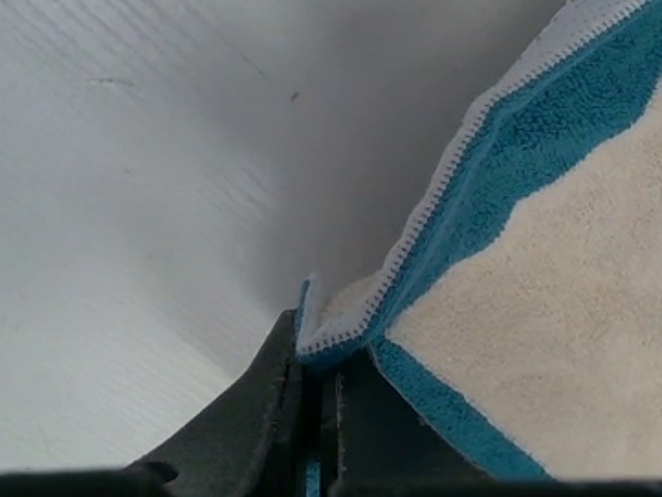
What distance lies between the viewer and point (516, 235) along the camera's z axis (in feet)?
0.635

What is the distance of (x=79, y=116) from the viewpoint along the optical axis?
18.2 centimetres

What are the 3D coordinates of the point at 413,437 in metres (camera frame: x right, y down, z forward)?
(0.010, 0.022, 0.085)

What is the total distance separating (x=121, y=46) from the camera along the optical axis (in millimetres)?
174

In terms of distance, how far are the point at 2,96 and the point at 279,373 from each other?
0.382 ft

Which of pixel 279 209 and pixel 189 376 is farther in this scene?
pixel 189 376

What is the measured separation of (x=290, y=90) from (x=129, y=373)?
100 millimetres

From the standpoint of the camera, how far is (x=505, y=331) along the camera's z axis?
0.685 ft

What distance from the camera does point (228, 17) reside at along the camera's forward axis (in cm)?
17.2

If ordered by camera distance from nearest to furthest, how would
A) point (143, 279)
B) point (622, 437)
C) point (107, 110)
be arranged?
point (107, 110)
point (143, 279)
point (622, 437)

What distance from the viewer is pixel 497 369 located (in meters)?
0.216

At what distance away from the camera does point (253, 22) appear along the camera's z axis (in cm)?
17.3

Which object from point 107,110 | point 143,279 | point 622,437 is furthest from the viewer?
point 622,437

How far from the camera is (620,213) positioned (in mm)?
194

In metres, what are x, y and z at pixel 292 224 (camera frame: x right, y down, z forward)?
(-0.011, -0.007, 0.200)

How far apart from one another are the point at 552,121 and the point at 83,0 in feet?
0.384

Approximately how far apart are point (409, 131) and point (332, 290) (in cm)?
5.2

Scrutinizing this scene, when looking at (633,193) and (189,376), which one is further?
(189,376)

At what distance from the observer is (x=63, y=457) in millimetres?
233

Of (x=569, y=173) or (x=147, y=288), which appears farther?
(x=147, y=288)

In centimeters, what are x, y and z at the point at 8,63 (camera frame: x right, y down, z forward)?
(-7.9, -4.5, 17.5)

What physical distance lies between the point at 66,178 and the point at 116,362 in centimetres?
5.9
